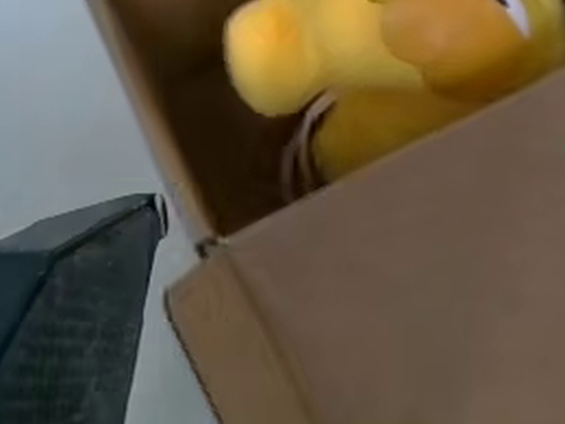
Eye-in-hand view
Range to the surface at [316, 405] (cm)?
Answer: 17.9 cm.
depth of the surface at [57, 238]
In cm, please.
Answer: 8.3 cm.
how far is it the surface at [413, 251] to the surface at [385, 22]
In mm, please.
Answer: 67 mm.
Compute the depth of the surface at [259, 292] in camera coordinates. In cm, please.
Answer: 18.7 cm.
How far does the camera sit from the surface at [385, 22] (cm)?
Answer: 22.3 cm.
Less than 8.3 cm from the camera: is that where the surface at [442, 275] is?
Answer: No.
